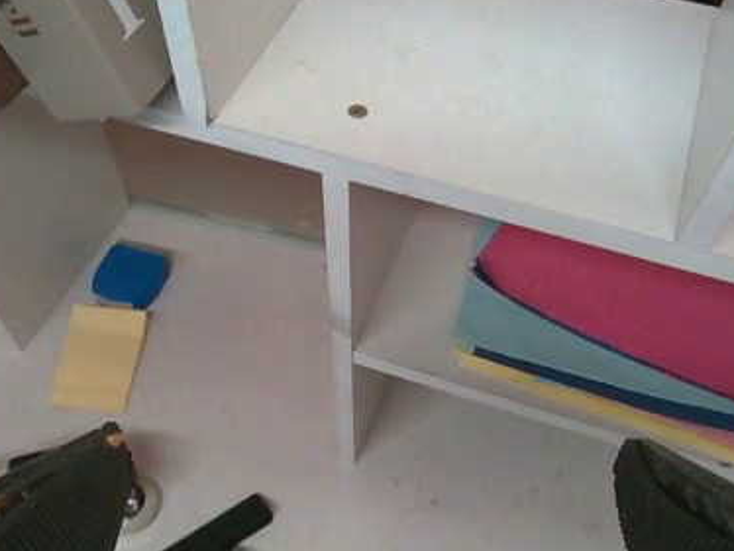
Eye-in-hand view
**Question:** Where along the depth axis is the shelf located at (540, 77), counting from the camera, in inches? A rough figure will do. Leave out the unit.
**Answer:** 13

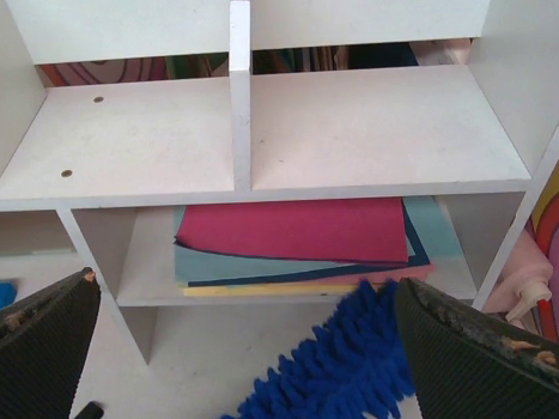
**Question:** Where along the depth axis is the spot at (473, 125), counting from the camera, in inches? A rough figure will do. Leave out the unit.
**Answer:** 14

